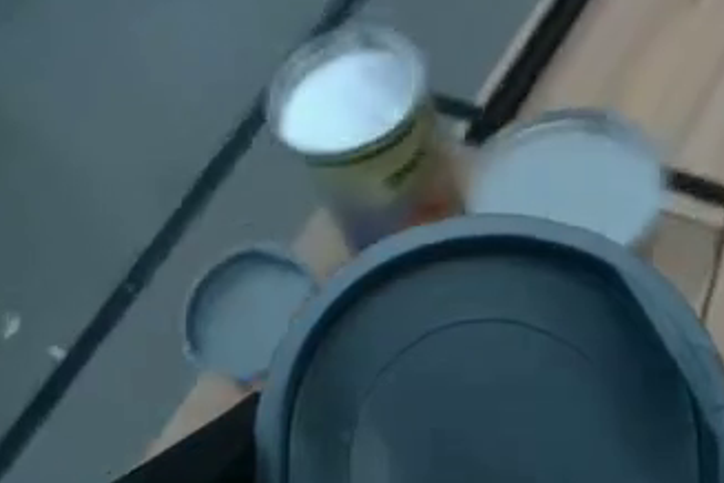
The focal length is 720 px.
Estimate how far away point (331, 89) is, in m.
0.289
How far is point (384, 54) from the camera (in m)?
0.290
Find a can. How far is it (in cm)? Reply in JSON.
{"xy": [353, 116], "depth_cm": 28.0}
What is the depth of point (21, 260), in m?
1.682
